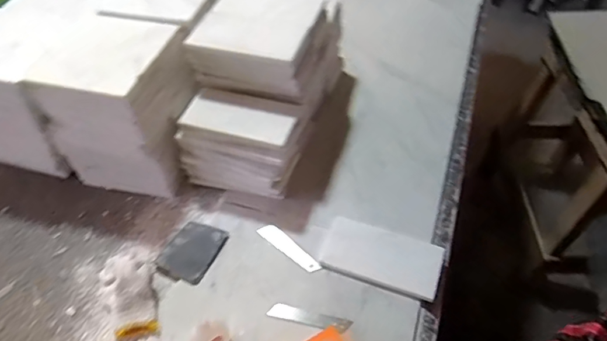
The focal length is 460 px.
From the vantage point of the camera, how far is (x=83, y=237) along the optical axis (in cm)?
67.2

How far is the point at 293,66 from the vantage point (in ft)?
1.947

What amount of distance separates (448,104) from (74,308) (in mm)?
653

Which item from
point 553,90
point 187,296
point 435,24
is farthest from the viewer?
point 553,90

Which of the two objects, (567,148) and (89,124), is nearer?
(89,124)

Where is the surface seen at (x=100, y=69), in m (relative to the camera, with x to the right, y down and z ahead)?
(-0.263, -0.131, 0.600)

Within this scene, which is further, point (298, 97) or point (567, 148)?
point (567, 148)

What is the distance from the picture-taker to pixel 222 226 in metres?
0.667

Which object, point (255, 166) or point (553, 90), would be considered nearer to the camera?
point (255, 166)

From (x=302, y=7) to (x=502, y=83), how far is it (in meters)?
1.114

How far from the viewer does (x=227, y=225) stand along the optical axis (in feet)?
2.186

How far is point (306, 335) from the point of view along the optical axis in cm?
56.3

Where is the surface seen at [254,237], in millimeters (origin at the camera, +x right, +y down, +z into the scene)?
(-69, 95, 653)

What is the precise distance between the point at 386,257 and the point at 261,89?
28.6cm

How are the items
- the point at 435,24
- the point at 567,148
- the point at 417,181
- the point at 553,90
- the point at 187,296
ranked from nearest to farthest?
1. the point at 187,296
2. the point at 417,181
3. the point at 435,24
4. the point at 553,90
5. the point at 567,148

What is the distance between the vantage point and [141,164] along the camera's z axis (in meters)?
0.658

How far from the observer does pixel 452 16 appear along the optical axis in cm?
98.1

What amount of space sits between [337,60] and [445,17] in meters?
0.309

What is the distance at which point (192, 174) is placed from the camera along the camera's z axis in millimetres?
714

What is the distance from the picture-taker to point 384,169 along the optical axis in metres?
0.719

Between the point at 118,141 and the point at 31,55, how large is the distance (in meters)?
0.161

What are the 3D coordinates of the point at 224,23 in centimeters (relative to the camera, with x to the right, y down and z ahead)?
(-10.8, -20.3, 64.1)

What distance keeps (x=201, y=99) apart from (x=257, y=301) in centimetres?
28.5
